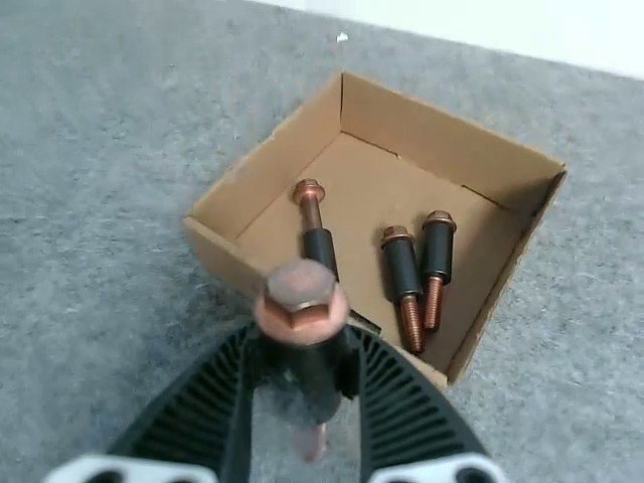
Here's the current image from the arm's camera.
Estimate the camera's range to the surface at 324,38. It's about 41.0 cm away.
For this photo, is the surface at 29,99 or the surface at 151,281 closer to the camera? Should be the surface at 151,281.
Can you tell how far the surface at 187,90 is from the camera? It's about 37.3 cm away.
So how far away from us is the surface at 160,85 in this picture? It's 37.6 cm away.
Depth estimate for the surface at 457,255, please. Maybe 27.7 cm.
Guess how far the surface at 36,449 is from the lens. About 22.0 cm from the camera.
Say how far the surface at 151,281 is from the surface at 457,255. Close to 18.5 cm.
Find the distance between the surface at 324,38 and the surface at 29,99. roughly 25.1 cm
